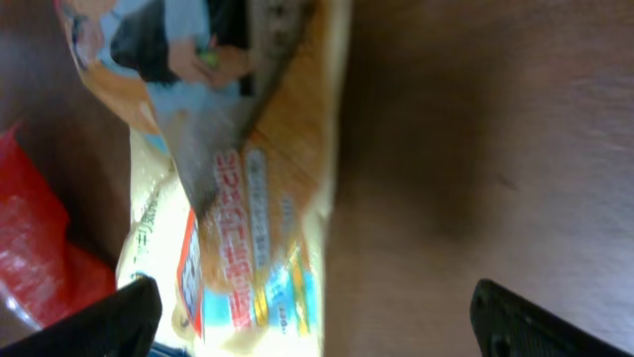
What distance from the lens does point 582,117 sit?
9.8 cm

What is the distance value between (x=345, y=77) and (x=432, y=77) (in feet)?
0.11

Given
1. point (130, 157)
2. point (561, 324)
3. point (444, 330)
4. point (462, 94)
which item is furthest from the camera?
point (130, 157)

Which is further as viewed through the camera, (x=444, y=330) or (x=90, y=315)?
(x=444, y=330)

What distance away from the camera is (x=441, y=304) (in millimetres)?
131

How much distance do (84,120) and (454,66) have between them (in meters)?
0.22

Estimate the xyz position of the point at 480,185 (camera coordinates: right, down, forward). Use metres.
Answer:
(0.060, 0.003, 0.115)

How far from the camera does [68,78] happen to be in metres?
0.21

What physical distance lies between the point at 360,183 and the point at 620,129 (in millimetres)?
84

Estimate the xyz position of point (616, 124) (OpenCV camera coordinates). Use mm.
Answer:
(90, -16, 95)

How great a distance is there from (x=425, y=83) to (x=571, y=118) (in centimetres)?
4.6

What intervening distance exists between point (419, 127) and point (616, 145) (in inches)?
2.27

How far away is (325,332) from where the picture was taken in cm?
16.1

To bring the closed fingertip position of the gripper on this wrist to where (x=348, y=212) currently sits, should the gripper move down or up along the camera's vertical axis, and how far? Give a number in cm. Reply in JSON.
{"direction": "up", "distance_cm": 1.9}

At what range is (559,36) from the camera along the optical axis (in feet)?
0.32

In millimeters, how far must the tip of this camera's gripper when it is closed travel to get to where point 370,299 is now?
60

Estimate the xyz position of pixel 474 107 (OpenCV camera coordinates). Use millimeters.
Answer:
(55, -24, 110)

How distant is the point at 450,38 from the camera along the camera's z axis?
10.8 cm

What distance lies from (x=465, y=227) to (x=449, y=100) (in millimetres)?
47

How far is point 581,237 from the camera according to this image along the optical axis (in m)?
0.10

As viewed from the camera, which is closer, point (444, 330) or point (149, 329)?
point (149, 329)

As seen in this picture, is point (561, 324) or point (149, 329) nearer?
point (561, 324)

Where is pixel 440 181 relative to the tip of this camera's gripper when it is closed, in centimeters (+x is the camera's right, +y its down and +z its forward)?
(4.8, -3.3, 2.6)

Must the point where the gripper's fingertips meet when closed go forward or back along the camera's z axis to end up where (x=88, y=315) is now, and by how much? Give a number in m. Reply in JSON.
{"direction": "back", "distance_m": 0.026}

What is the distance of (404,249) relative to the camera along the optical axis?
0.13 m

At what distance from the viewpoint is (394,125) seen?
4.84 inches

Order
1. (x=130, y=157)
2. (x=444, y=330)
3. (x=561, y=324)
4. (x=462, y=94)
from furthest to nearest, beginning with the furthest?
(x=130, y=157) > (x=444, y=330) > (x=462, y=94) > (x=561, y=324)
